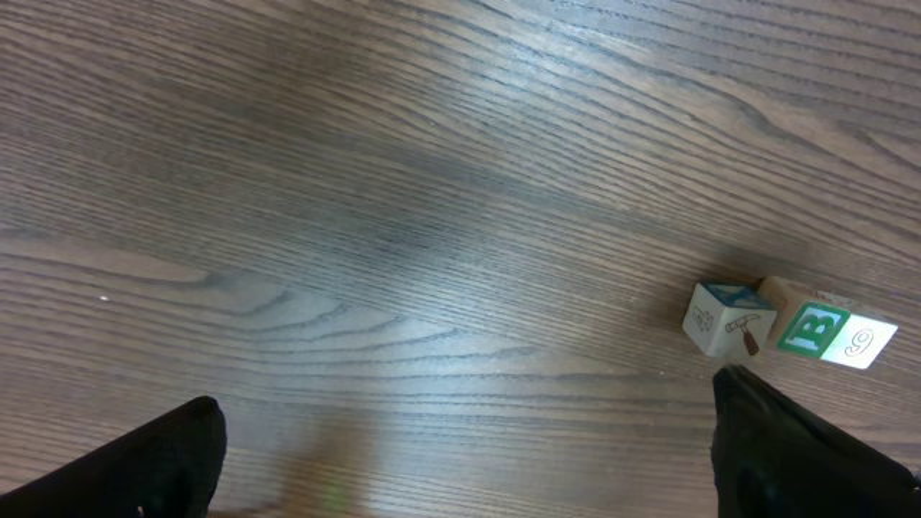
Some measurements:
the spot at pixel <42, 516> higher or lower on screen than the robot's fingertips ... lower
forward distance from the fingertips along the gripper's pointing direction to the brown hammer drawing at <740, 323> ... 12.9cm
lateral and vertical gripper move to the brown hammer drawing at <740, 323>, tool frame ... right 14.3cm / down 6.1cm
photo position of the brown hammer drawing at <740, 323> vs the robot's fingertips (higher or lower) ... higher
